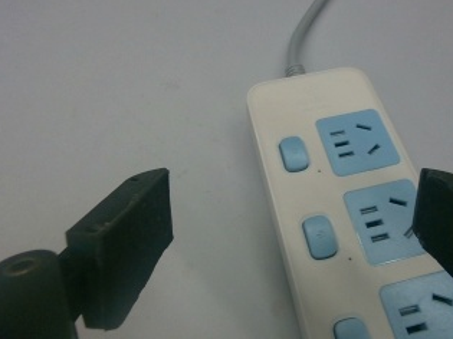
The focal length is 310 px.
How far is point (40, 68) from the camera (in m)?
0.226
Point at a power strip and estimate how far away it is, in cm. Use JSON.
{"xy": [373, 289], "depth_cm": 12.4}
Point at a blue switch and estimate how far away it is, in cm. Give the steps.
Position in the image: (295, 157)
Endpoints: (281, 158), (305, 150)
Apparent size = √((305 - 281)² + (158 - 150)²) = 25 px
True size ≈ 1.2 cm
Depth = focal length · true size / apparent size = 310 · 1.2 / 25 = 14.9 cm
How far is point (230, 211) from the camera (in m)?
0.172
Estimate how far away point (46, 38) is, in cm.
24.2
